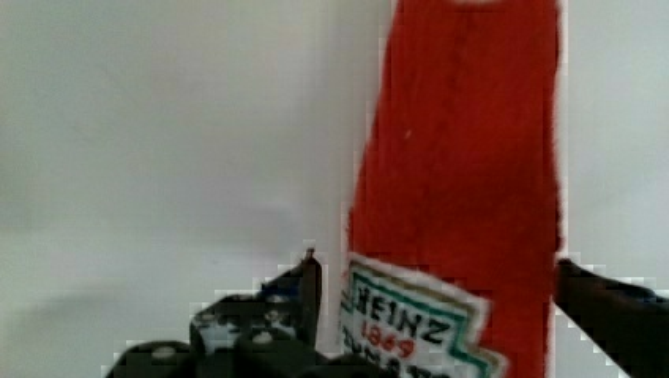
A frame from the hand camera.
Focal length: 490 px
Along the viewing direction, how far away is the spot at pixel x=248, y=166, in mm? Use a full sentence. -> The spot at pixel x=248, y=166 is at a depth of 182 mm.
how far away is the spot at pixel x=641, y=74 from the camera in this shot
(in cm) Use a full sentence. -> The distance between the lens and the spot at pixel x=641, y=74 is 18.1 cm.
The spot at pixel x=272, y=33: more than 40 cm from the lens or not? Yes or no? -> no
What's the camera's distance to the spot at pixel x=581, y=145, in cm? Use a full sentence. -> In camera coordinates, the spot at pixel x=581, y=145 has a depth of 18.2 cm.
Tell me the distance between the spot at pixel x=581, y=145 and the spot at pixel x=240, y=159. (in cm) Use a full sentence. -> The direct distance between the spot at pixel x=581, y=145 and the spot at pixel x=240, y=159 works out to 12.7 cm.
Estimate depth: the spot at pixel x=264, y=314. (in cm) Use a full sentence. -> The spot at pixel x=264, y=314 is at a depth of 11.4 cm.
